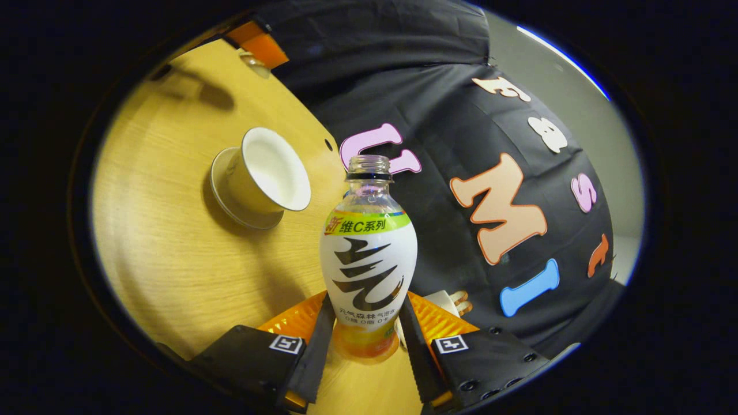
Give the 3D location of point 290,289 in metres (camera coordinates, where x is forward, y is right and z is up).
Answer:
(0.163, -0.082, -0.090)

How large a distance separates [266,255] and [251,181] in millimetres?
91

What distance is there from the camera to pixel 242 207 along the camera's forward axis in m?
0.135

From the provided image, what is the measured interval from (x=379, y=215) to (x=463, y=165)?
705mm

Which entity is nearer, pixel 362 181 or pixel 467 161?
pixel 362 181

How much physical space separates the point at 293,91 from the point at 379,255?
3.471ft

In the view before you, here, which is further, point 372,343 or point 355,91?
point 355,91

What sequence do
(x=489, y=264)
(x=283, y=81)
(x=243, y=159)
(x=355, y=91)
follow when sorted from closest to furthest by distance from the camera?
(x=243, y=159) → (x=489, y=264) → (x=283, y=81) → (x=355, y=91)

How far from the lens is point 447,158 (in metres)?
0.683

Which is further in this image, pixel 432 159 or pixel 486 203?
pixel 432 159

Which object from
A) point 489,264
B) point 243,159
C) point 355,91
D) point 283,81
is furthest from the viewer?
point 355,91

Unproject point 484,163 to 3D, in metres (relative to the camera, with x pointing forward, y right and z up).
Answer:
(0.631, 0.466, 0.224)

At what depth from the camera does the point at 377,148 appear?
0.775 meters

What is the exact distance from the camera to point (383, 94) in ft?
2.569

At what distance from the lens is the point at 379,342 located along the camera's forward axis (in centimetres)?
11.1

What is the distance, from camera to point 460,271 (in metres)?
0.585

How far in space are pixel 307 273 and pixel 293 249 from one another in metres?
0.037

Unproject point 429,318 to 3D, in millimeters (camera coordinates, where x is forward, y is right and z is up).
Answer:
(93, 37, -75)

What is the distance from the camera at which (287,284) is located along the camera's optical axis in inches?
6.41

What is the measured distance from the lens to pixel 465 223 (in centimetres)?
61.7

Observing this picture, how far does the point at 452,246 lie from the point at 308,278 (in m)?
0.557

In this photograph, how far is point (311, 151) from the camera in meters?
0.525

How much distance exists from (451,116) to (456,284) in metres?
0.817
